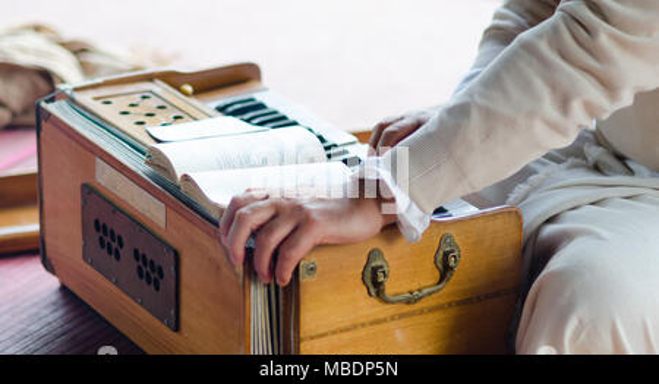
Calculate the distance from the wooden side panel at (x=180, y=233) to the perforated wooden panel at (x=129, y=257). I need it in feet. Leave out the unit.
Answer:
0.5
